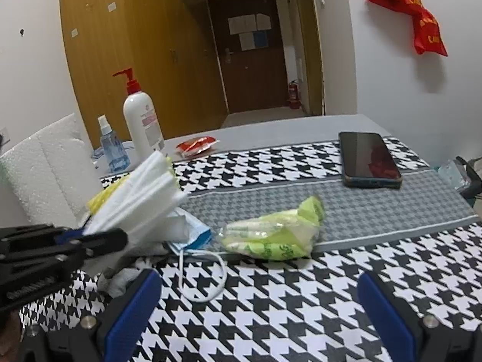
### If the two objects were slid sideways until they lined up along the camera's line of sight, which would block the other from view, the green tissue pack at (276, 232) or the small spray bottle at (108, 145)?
the green tissue pack

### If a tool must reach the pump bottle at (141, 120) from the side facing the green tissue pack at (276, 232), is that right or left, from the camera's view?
right

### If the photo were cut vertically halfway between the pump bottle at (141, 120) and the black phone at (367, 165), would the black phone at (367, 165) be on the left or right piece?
right

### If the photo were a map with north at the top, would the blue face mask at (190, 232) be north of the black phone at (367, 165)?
no

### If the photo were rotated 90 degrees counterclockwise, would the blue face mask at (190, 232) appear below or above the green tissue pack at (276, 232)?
below

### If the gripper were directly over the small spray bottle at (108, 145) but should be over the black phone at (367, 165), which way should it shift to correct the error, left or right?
right

